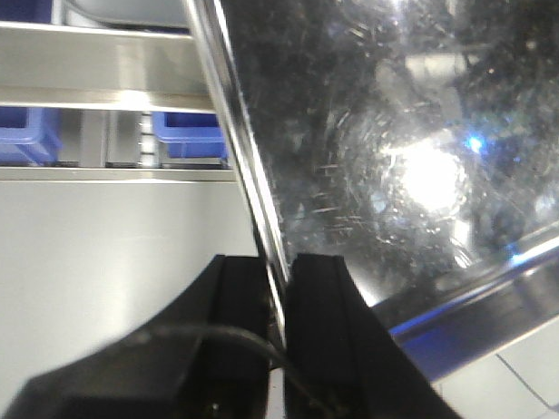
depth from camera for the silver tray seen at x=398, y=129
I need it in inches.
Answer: Its depth is about 6.3 inches.
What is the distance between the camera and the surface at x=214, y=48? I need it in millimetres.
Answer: That's 133 millimetres.
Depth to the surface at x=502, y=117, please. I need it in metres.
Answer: Maybe 0.172 metres.
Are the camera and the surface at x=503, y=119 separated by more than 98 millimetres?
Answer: yes
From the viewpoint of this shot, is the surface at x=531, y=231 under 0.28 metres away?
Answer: yes
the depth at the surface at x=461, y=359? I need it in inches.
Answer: Close to 6.4 inches.
